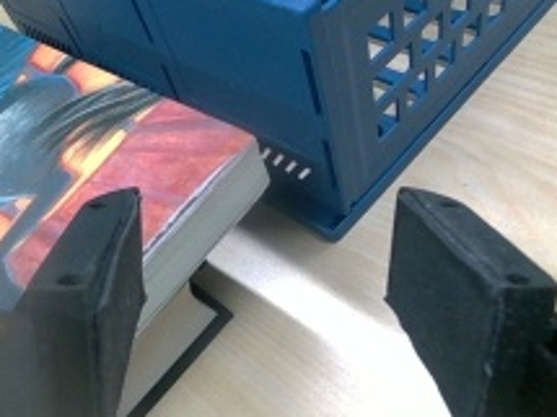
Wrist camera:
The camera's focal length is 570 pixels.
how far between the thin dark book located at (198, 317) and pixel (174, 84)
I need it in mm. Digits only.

86

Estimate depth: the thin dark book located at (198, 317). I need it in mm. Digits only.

195

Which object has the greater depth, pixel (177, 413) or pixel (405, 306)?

pixel (177, 413)

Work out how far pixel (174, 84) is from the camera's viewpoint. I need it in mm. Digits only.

207

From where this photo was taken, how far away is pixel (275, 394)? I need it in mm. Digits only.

180

